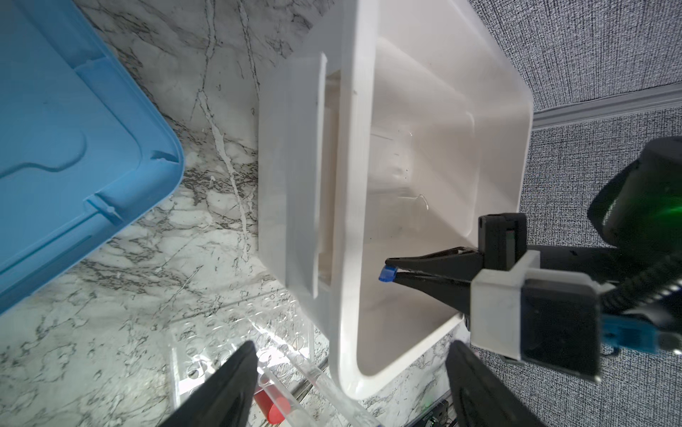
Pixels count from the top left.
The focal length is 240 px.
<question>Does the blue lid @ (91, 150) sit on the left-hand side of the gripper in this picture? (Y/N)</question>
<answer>Y</answer>
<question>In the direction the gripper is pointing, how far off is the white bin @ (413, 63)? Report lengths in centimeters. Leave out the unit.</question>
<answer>21.6</answer>
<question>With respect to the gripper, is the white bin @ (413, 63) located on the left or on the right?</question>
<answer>right</answer>
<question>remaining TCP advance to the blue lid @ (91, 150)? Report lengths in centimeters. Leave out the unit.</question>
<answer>11.3</answer>
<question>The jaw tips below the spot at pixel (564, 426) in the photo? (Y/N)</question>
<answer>N</answer>
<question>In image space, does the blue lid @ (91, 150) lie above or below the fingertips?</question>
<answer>above</answer>
